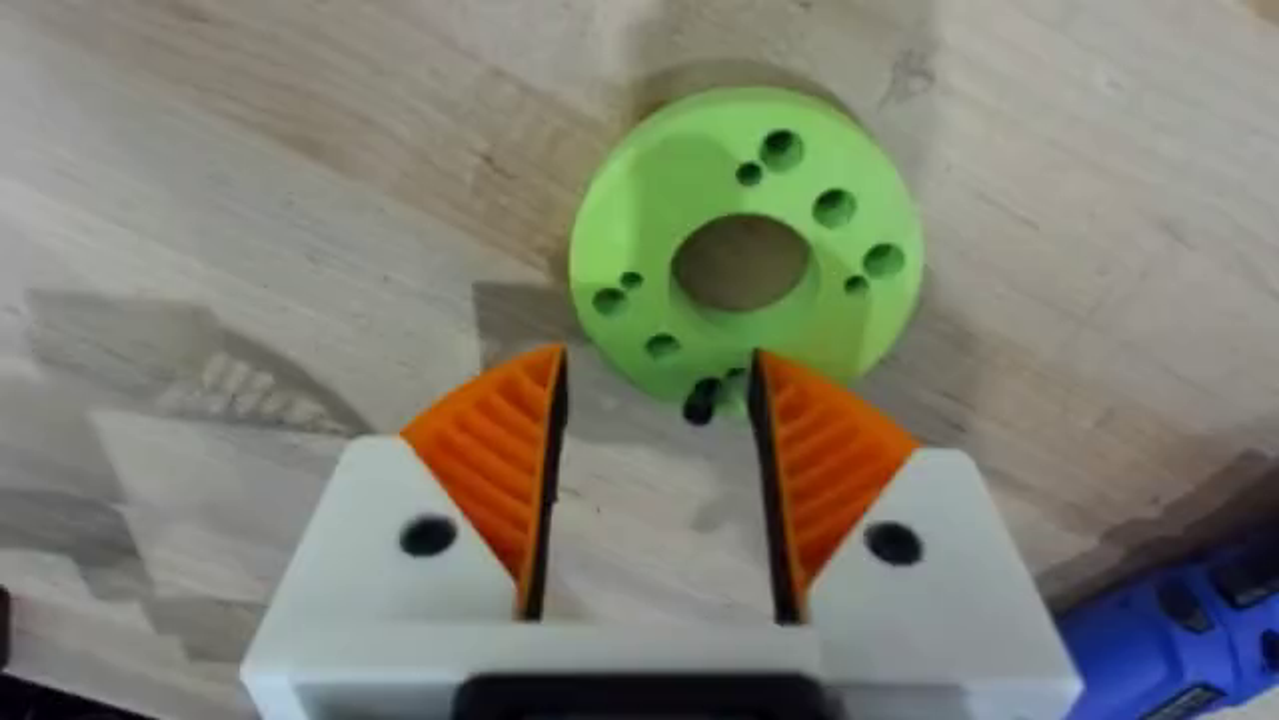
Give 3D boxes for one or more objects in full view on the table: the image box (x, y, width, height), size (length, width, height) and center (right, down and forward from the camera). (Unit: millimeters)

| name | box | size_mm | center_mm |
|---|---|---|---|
| green ring disc | [570, 88, 353, 322] | [83, 77, 21] | [25, -30, 185] |

